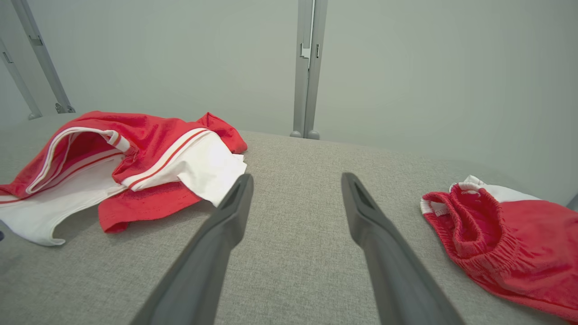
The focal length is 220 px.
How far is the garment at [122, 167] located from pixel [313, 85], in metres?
Close to 0.538 metres.
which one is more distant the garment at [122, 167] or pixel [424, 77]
I think pixel [424, 77].
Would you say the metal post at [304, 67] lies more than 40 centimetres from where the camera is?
yes
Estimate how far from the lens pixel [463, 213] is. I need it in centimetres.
It's about 21.1 centimetres away.
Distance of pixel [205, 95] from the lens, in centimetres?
It's about 72.6 centimetres away.
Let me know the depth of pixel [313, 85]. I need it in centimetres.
64.8 centimetres, roughly.
